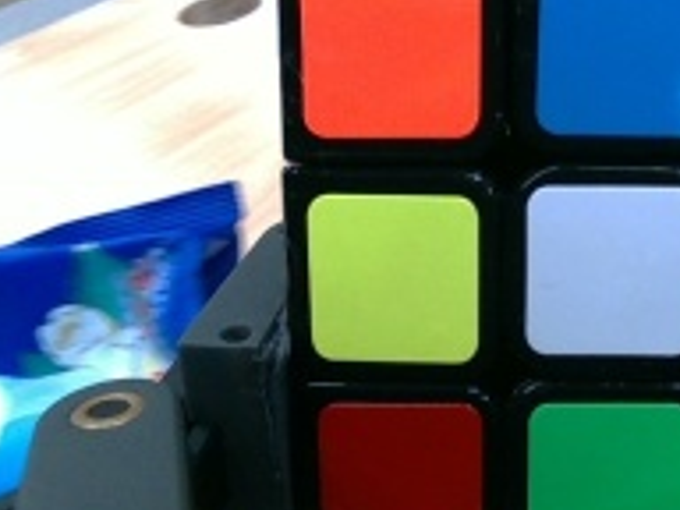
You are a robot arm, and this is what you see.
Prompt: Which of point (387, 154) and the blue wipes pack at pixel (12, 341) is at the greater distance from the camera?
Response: blue wipes pack at pixel (12, 341)

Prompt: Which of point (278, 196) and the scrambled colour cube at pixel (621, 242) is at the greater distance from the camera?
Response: point (278, 196)

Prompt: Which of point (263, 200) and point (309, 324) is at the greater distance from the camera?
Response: point (263, 200)

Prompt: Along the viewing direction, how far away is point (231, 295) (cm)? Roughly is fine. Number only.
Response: 9

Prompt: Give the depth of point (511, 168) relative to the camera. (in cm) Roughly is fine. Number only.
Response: 7

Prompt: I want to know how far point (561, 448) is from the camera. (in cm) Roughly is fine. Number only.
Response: 7

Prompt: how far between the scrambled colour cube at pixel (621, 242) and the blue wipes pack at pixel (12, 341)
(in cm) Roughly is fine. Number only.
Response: 19

